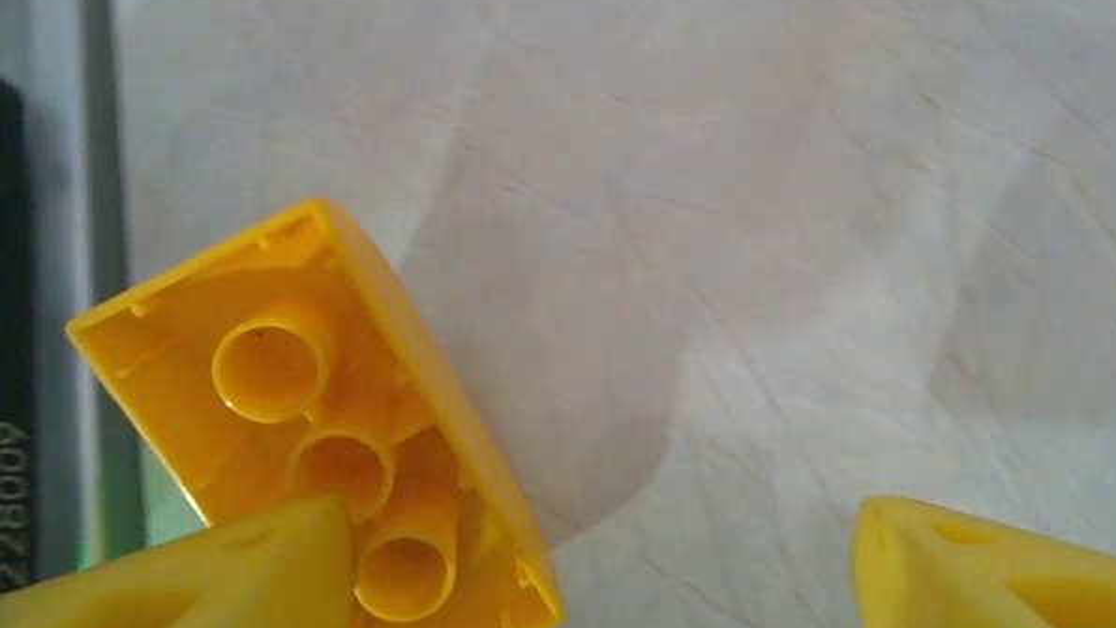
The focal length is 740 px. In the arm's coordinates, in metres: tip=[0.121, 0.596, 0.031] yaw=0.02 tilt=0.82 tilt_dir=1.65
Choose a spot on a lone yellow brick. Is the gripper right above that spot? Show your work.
Lone yellow brick: pixel (312, 437)
Going straight down, the gripper lands at: (609, 538)
Offset right in the image ≈ -0.034 m
Offset up in the image ≈ 0.011 m
Image right, in the arm's axes = (cos(yaw), sin(yaw)) = (cos(0.02), sin(0.02)) = (1.000, 0.020)
Image up, in the arm's axes = (-sin(yaw), cos(yaw)) = (-0.020, 1.000)
Move = offset right * image right + offset up * image up = -0.034 * (1.000, 0.020) + 0.011 * (-0.020, 1.000) = (-0.034, 0.010) m
Goal = tip + move = (0.121, 0.596) + (-0.034, 0.010) = (0.087, 0.606) m
Length of the move = sqrt((-0.034)^2 + 0.010^2) = 0.035 m
Lined up (within 0.02 m)? 0.035 >= 0.02, so no
